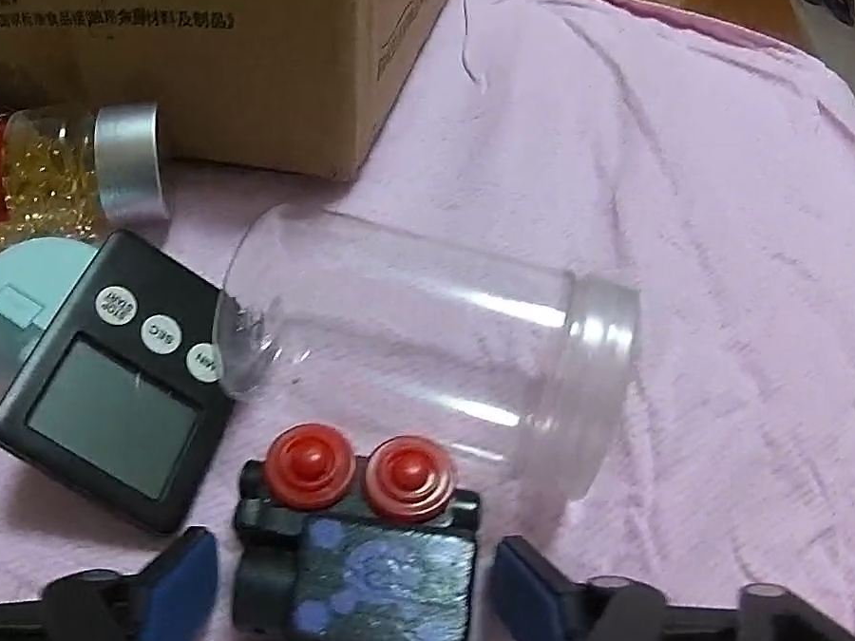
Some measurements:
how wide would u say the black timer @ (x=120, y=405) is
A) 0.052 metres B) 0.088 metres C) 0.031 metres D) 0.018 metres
A
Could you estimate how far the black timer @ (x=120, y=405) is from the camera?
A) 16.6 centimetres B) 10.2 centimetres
A
